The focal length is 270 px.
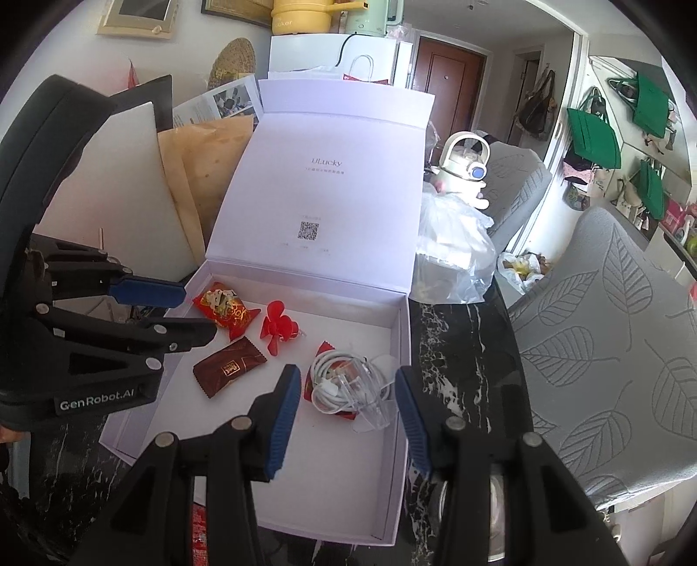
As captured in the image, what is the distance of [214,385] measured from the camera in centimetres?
21.3

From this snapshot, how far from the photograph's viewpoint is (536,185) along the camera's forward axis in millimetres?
369

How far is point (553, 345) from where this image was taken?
1.069 ft

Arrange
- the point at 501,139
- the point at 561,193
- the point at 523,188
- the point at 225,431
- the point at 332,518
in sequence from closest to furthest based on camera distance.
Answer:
the point at 225,431 < the point at 332,518 < the point at 523,188 < the point at 561,193 < the point at 501,139

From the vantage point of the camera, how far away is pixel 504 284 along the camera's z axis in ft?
5.573

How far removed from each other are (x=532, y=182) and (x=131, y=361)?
56.9 centimetres

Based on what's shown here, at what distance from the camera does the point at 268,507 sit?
0.158m

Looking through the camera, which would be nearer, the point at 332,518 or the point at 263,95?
the point at 332,518

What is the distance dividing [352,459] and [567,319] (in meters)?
0.379

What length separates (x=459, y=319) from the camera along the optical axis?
1.070 feet

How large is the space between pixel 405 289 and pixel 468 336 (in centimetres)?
11.8

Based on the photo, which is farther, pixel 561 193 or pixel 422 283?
pixel 561 193

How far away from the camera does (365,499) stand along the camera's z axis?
172 mm

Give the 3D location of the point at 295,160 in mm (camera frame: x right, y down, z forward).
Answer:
(-61, -165, 280)

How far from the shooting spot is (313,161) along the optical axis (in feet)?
0.918

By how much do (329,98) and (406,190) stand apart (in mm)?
162

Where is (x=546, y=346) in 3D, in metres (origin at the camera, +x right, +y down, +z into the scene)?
(0.319, 0.072, 0.338)

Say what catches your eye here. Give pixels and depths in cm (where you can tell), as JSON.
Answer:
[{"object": "grey leaf-print chair", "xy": [610, 348]}, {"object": "white cable coil", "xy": [331, 383]}, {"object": "red propeller", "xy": [277, 328], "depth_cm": 25.0}, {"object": "dark brown candy", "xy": [229, 367], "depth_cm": 22.7}, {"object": "red candy", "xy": [222, 308], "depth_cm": 25.8}, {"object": "open white box", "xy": [363, 464], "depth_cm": 19.3}]
